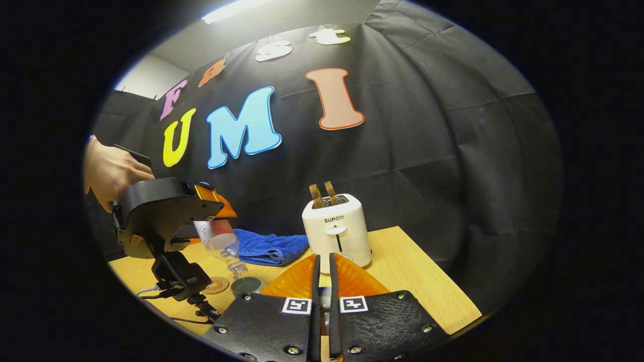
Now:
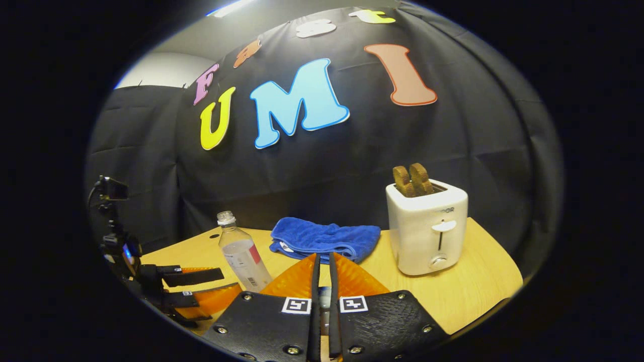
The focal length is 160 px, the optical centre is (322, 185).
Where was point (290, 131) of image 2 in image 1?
[235, 155]
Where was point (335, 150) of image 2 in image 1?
[270, 171]
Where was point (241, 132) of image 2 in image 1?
[197, 152]
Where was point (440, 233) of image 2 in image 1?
[336, 237]
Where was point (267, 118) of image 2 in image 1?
[218, 142]
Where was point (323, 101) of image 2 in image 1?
[262, 128]
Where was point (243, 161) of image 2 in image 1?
[197, 179]
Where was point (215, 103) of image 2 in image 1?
[178, 122]
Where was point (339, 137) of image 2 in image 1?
[273, 160]
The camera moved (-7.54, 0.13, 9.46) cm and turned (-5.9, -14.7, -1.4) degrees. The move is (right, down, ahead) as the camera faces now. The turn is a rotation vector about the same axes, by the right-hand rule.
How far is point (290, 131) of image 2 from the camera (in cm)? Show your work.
Same point in image 1: (235, 155)
Lens distortion: too large to triangulate
Depth ≈ 48.4 cm
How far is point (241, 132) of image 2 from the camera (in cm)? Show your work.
Same point in image 1: (197, 152)
Lens distortion: too large to triangulate
Depth ≈ 55.7 cm
